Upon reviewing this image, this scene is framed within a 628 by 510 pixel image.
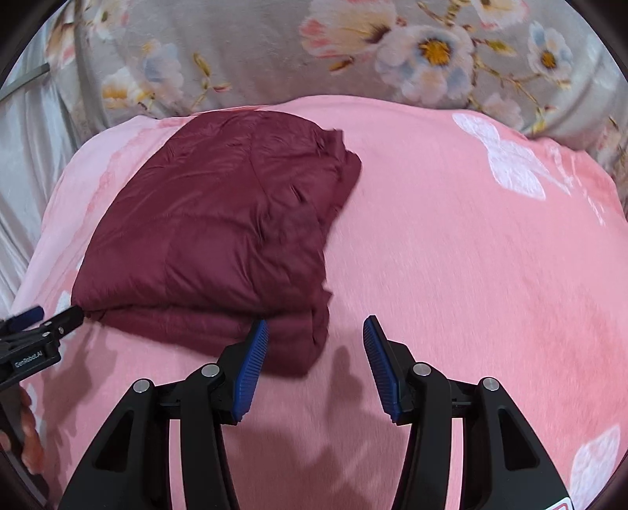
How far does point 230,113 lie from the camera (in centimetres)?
25.1

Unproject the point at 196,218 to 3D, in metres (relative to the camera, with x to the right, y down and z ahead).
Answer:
(-0.068, -0.026, 0.126)

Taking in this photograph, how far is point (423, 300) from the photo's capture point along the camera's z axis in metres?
0.159

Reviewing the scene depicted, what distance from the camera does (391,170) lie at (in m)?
0.271

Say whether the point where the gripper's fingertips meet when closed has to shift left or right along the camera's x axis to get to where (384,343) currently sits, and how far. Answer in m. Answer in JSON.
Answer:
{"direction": "right", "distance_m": 0.026}

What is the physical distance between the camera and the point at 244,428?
0.370 ft

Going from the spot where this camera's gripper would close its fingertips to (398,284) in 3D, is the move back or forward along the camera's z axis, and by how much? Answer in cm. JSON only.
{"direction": "forward", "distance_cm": 4.1}

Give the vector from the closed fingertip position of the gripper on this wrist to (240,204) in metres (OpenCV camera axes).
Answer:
(-0.044, -0.070, 0.004)

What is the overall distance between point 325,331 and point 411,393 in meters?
0.084

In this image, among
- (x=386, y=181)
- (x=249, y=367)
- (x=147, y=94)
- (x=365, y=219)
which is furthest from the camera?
(x=147, y=94)

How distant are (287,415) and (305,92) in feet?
1.754

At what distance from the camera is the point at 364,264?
185 millimetres

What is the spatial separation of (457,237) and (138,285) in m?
0.252

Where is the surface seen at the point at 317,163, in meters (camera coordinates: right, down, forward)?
(0.001, -0.075, 0.173)

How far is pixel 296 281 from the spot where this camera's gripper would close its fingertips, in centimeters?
3.3

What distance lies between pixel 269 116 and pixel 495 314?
0.287 meters

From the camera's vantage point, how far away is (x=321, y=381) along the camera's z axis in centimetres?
13.1

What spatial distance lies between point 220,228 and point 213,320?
0.052m

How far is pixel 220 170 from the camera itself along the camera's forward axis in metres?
0.161

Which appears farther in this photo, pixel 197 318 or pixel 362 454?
pixel 197 318

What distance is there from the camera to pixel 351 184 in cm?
23.4

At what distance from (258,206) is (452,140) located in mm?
353

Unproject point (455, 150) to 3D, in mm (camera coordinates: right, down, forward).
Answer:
(209, -168, 292)

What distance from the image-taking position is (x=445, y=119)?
379 millimetres

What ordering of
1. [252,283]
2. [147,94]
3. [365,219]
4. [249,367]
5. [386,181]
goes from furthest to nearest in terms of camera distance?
[147,94] → [386,181] → [365,219] → [252,283] → [249,367]

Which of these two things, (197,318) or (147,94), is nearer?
(197,318)
